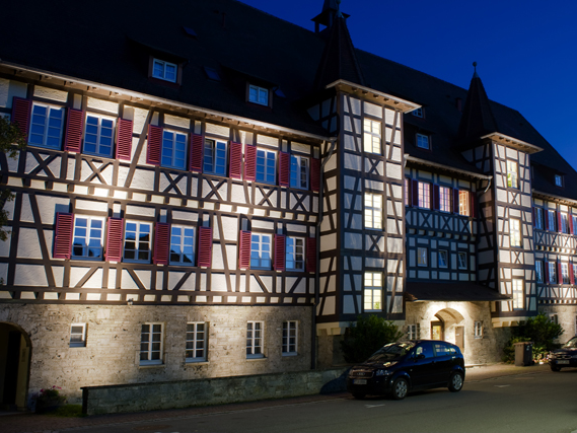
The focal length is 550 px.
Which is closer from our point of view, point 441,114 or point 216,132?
point 216,132

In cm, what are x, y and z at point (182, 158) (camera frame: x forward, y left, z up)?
(1770, 342, 186)

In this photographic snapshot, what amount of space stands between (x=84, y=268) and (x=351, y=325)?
9149 millimetres

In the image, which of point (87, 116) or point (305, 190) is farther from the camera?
point (305, 190)

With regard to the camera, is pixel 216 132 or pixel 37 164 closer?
pixel 37 164

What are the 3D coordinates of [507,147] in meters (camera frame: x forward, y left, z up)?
(27.97, -11.02, 3.47)

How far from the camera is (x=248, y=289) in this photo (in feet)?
60.7

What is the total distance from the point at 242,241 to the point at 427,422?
9215mm

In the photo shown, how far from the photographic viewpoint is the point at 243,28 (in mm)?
24616

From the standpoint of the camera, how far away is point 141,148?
1681cm

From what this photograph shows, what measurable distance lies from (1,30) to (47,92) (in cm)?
237

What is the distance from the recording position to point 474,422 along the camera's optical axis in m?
11.0

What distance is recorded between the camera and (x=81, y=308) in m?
15.2

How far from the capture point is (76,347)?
15.0 meters

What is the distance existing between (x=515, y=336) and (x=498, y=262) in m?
3.97

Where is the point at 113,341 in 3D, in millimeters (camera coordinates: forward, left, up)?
(15589, 4971, -3534)

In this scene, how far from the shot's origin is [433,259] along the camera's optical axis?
25.1 meters

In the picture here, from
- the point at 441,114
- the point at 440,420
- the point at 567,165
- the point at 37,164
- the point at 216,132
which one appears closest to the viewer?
the point at 440,420

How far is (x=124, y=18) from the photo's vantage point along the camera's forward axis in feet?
64.9

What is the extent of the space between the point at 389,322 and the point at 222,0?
16.2 meters

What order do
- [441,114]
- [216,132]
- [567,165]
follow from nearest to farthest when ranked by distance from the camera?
[216,132] < [441,114] < [567,165]

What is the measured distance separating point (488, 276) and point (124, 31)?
19.3 m

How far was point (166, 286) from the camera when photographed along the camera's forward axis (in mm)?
16778
